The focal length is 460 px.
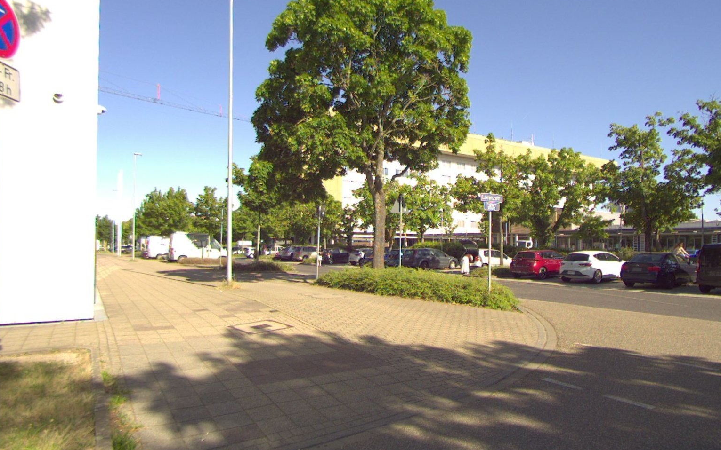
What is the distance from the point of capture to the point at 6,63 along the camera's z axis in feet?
10.7

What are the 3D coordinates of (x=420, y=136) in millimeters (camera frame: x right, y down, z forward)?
(2125, -2989, 16393)

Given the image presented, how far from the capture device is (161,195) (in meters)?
55.2

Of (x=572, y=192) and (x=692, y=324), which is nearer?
(x=692, y=324)

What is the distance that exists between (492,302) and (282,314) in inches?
216

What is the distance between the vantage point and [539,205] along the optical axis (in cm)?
3444

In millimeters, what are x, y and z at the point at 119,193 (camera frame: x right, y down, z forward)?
(-28753, -3612, 55809)

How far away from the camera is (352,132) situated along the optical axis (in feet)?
43.4

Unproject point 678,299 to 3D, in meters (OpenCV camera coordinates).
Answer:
(8.92, 2.03, 12.85)

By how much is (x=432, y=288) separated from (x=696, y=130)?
2154 cm

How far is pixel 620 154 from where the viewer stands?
30.5 meters

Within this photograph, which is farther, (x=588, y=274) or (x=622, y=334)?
(x=588, y=274)

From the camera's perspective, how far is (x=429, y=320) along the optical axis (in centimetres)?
867

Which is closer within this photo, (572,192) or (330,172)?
(330,172)

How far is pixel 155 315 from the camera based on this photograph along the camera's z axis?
8352 millimetres

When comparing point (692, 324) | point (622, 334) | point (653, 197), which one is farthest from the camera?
point (653, 197)

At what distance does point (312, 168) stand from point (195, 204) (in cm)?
2532

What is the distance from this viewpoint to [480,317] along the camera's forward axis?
9.19m

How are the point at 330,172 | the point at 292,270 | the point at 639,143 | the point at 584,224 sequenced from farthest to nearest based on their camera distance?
the point at 584,224 > the point at 639,143 > the point at 292,270 > the point at 330,172

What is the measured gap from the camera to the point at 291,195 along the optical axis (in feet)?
51.9

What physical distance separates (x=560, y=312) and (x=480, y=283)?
2.15 metres

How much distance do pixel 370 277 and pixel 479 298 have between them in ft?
10.4

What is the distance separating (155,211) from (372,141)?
45782 mm
